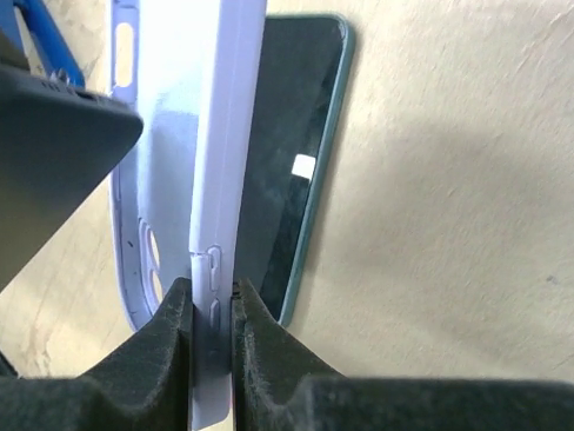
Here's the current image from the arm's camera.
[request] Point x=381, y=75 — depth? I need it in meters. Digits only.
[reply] 0.216
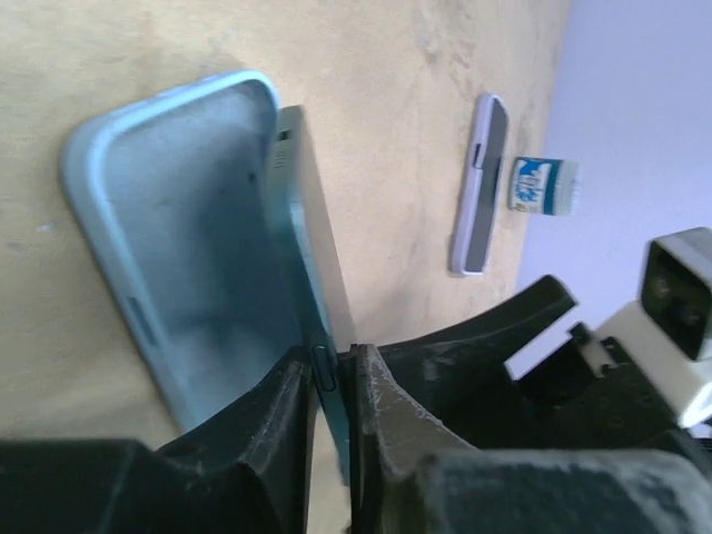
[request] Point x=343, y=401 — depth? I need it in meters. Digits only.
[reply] 0.133
